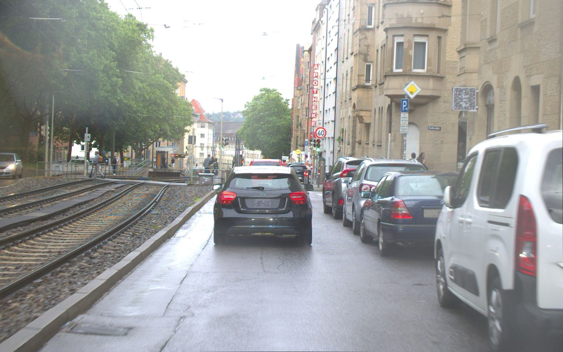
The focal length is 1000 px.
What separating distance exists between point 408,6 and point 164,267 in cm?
3487

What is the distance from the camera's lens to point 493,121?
30303mm

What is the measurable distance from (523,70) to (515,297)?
65.2ft

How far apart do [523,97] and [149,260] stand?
14716 millimetres

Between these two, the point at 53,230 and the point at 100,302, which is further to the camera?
the point at 53,230

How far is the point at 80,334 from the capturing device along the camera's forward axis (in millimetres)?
8704

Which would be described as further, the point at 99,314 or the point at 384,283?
the point at 384,283

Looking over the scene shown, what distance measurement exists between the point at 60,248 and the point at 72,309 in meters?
7.96

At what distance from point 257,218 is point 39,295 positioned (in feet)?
22.1

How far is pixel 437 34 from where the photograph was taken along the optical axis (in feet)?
154

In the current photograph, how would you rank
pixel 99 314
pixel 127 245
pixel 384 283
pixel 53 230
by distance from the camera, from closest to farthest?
pixel 99 314
pixel 384 283
pixel 127 245
pixel 53 230

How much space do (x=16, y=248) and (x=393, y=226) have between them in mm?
6162

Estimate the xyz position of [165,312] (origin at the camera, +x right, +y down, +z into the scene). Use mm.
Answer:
(-1148, 1392, 10075)

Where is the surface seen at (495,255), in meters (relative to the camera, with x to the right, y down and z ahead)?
(1.65, 0.63, 7.71)

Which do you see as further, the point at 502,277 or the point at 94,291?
the point at 94,291

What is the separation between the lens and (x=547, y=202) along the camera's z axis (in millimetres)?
7230

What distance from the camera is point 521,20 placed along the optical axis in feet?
86.9

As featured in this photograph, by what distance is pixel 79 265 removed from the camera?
13622 mm

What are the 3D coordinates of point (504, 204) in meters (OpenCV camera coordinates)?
(1.61, 0.23, 7.22)

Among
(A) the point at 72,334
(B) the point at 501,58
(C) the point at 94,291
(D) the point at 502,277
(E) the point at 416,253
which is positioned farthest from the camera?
(B) the point at 501,58

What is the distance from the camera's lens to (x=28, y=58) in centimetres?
6604

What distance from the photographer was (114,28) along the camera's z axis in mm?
79942

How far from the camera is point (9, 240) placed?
16293 mm
